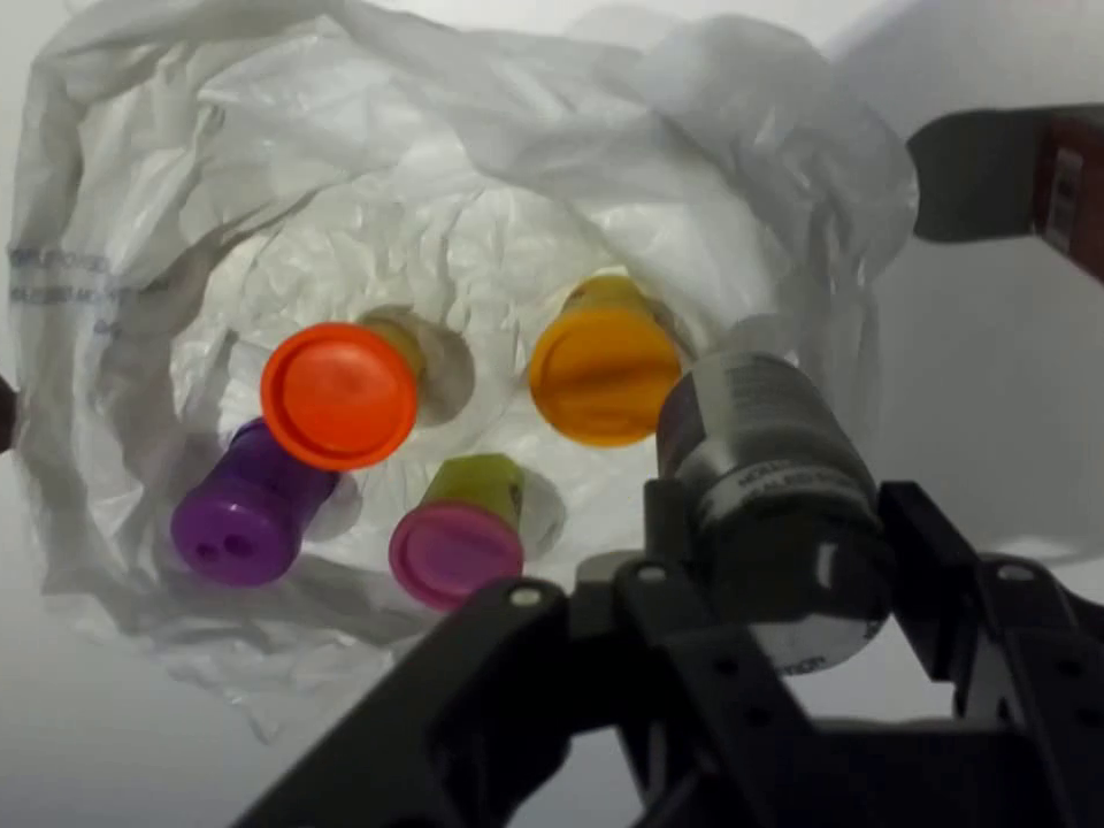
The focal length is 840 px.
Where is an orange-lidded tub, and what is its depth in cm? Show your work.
Pixel: (342, 395)
Endpoints: (260, 393), (418, 401)
Apparent span = √((418 − 260)² + (401 − 393)²) = 158 px
Physical span ≈ 5.1 cm
Distance from the camera = focal length × physical span ÷ apparent span = 840 × 5.1 ÷ 158 = 27.1 cm
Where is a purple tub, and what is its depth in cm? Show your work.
Pixel: (247, 505)
Endpoints: (204, 479), (298, 550)
Apparent span = √((298 − 204)² + (550 − 479)²) = 118 px
Physical span ≈ 4.3 cm
Distance from the camera = focal length × physical span ÷ apparent span = 840 × 4.3 ÷ 118 = 30.6 cm
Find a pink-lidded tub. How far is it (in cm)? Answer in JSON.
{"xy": [454, 551], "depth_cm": 32.0}
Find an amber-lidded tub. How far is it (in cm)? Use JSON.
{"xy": [605, 375], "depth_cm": 28.2}
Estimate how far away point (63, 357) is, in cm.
28.4
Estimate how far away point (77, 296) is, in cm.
27.7
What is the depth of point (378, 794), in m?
0.083
